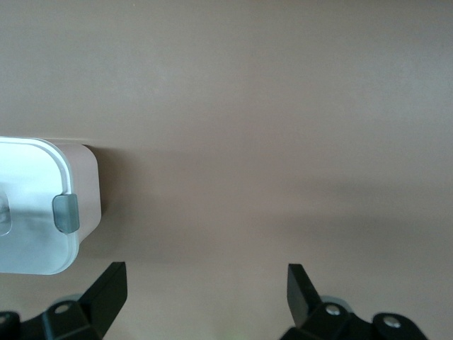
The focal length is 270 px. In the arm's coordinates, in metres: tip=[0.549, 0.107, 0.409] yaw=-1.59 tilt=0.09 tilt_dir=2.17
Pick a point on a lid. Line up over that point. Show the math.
Lid: pixel (38, 200)
Spot straight below the gripper: (235, 166)
Error right in the image ≈ -0.313 m
Error up in the image ≈ -0.030 m
Image right, in the arm's axes = (cos(yaw), sin(yaw)) = (cos(-1.59), sin(-1.59)) = (-0.019, -1.000)
Image up, in the arm's axes = (-sin(yaw), cos(yaw)) = (1.000, -0.019)
Move = error right × image right + error up × image up = -0.313 × (-0.019, -1.000) + (-0.030) × (1.000, -0.019) = (-0.024, 0.314) m
New position = tip + move = (0.549, 0.107) + (-0.024, 0.314) = (0.525, 0.421) m
Distance to move = √((-0.024)² + 0.314²) = 0.315 m
Lined up before the move (within 0.02 m)? 0.315 ≥ 0.02, so no
